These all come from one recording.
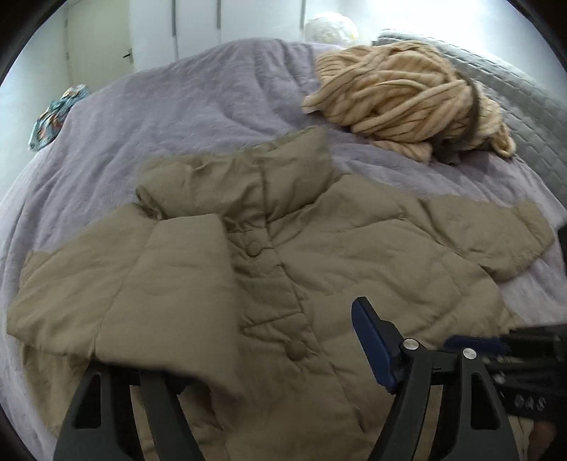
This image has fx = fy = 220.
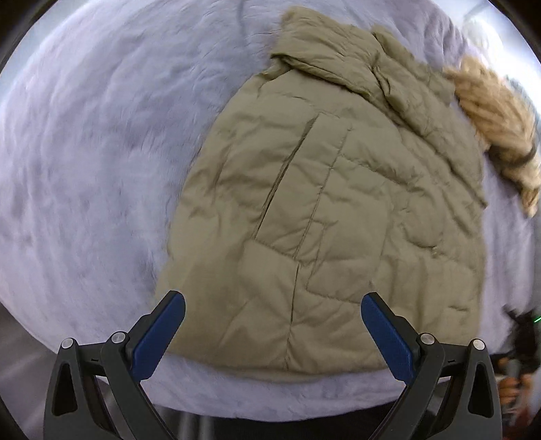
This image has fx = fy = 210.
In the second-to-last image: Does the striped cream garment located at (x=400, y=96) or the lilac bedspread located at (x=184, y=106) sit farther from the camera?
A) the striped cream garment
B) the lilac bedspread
B
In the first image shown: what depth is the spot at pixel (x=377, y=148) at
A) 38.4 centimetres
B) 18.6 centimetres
A
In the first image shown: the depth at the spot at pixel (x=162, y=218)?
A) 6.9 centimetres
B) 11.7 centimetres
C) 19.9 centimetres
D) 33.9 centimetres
C
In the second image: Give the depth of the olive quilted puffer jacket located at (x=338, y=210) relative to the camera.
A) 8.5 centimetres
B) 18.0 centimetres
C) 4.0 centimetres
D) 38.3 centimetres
B
